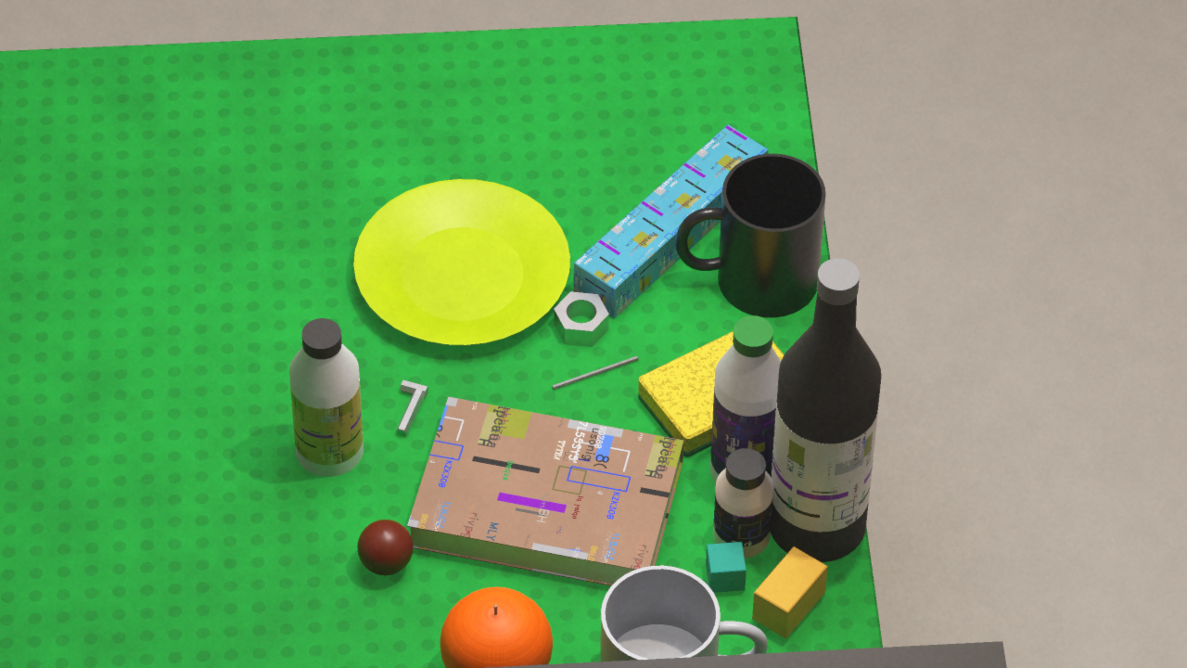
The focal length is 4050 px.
* **pixel 531,575 observed depth:** 3.10 m
* **the nut seen at 578,308 distance from lens:** 3.26 m
* **dist the bottle seen at 325,402 to the mug seen at 765,235:** 0.38 m
* **the nut seen at 578,308 distance from pixel 647,443:** 0.16 m
* **viewer distance to the bottle seen at 325,402:** 3.09 m
* **depth reading for the mug seen at 765,235:** 3.19 m
* **pixel 1011,571 z distance from camera:** 4.04 m
* **Euclidean pixel 646,138–pixel 844,539:** 0.46 m
